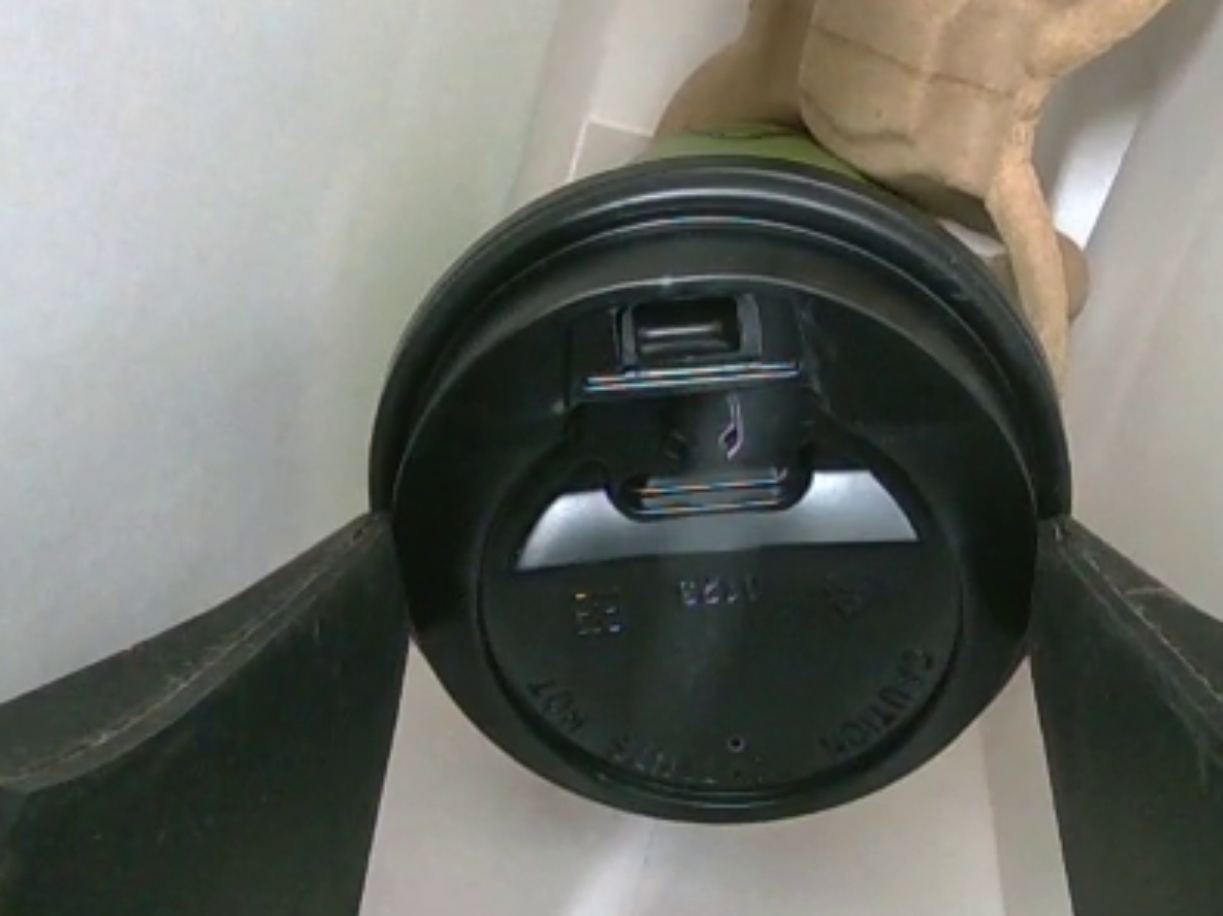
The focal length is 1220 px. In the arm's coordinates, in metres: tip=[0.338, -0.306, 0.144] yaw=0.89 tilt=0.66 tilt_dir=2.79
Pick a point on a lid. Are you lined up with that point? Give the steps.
Lid: pixel (716, 459)
Where the gripper would land if it went straight down: (718, 548)
Offset right in the picture ~ 0.004 m
Offset up in the picture ~ 0.015 m
Picture right, in the arm's axes = (cos(yaw), sin(yaw)) = (cos(0.89), sin(0.89)) = (0.629, 0.777)
Picture up, in the arm's axes = (-sin(yaw), cos(yaw)) = (-0.777, 0.629)
Move = offset right * picture right + offset up * picture up = 0.004 * (0.629, 0.777) + 0.015 * (-0.777, 0.629) = (-0.009, 0.013) m
Target = tip + move = (0.338, -0.306) + (-0.009, 0.013) = (0.329, -0.293) m
Length of the move = sqrt((-0.009)**2 + 0.013**2) = 0.016 m
Lined up (within 0.02 m)? 0.016 < 0.02, so yes
